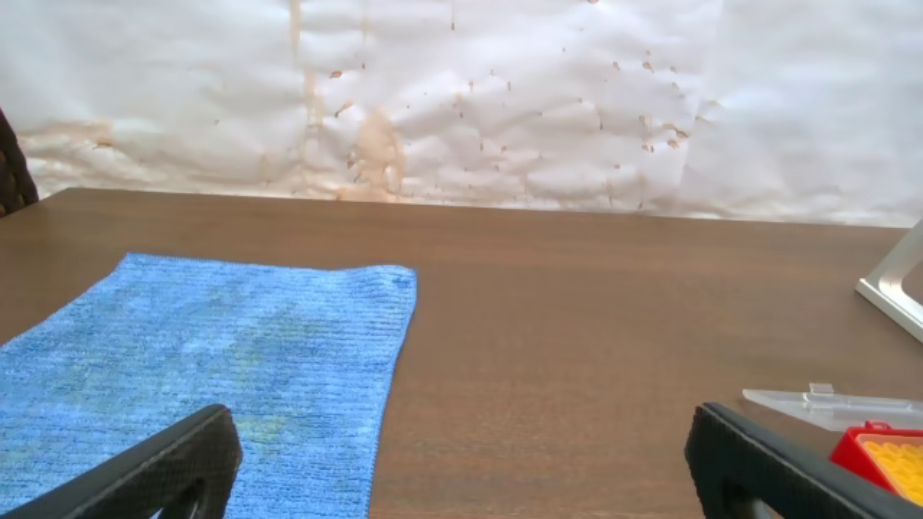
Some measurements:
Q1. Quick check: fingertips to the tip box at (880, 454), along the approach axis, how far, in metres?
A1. 0.111 metres

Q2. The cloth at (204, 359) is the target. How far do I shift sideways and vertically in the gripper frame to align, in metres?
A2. 0.201 metres left, 0.150 metres down

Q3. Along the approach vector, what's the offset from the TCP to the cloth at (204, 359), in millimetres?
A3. 199 millimetres

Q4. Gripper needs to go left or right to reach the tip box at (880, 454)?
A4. Right

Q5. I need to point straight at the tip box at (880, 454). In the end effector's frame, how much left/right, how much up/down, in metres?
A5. 0.212 metres right, 0.119 metres down

